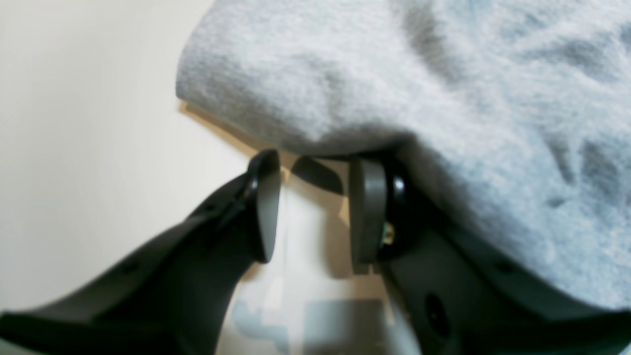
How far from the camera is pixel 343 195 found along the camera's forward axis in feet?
0.41

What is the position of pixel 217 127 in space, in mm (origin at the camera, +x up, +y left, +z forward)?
(25, 50, 128)

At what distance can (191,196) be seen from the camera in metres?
0.12

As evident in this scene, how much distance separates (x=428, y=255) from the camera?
0.08 metres

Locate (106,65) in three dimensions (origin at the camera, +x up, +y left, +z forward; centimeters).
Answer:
(6.0, 11.3, 13.9)

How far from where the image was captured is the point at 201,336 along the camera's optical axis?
0.07 metres

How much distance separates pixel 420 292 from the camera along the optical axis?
0.08 m

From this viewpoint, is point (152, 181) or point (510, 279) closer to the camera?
point (510, 279)

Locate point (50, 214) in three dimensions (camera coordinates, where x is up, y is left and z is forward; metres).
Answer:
(-0.018, 0.140, 0.136)

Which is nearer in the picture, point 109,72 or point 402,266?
point 402,266

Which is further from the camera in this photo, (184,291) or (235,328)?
(235,328)

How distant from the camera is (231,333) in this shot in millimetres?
125

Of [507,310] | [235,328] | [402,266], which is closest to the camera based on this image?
[507,310]

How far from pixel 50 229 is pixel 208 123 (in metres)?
0.10

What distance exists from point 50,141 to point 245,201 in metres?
0.13

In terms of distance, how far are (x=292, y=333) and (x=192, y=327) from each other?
0.206 feet

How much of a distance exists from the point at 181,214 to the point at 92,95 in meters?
0.08

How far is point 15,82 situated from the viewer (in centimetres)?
15.1

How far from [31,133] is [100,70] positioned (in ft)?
0.18

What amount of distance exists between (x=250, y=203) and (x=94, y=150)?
10.4 centimetres

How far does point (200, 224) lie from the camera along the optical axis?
0.07 metres

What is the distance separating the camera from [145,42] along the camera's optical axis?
0.447 feet

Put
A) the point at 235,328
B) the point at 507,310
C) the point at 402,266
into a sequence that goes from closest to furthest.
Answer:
1. the point at 507,310
2. the point at 402,266
3. the point at 235,328
